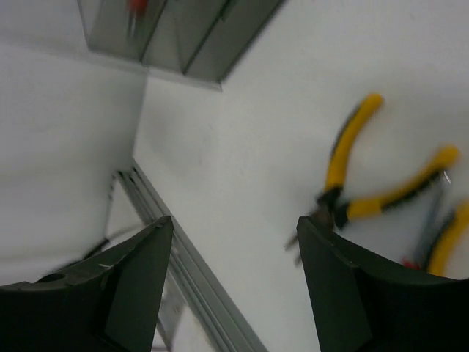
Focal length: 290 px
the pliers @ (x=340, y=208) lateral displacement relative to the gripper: Right: 8.3 cm
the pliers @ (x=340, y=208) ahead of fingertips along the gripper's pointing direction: 5.1 cm
